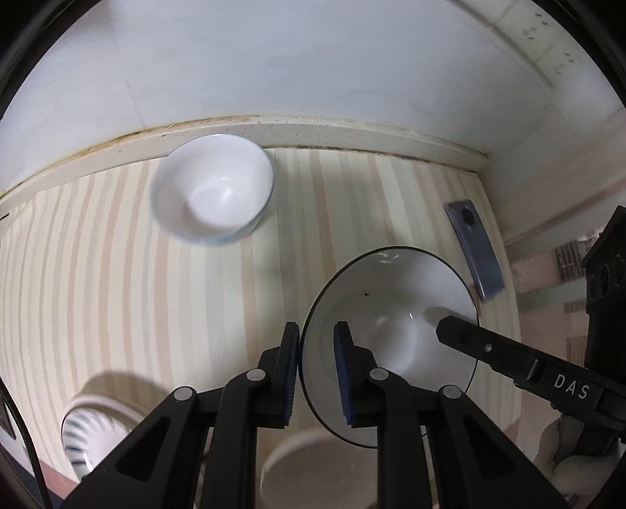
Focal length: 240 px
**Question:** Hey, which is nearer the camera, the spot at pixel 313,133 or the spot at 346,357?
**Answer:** the spot at 346,357

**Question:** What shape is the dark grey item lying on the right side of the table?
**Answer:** It is a long, narrow rectangle.

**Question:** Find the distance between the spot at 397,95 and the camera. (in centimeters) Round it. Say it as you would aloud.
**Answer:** twenty-five centimetres

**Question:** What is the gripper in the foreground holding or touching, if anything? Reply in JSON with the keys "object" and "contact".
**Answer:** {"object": "white bowl with a dark rim", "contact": "its edge is between the gripper's fingers"}

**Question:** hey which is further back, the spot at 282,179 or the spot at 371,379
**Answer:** the spot at 282,179

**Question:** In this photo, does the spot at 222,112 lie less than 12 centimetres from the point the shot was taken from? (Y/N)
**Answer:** N

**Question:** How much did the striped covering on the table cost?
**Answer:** I can't tell the price of the striped covering from a photo.

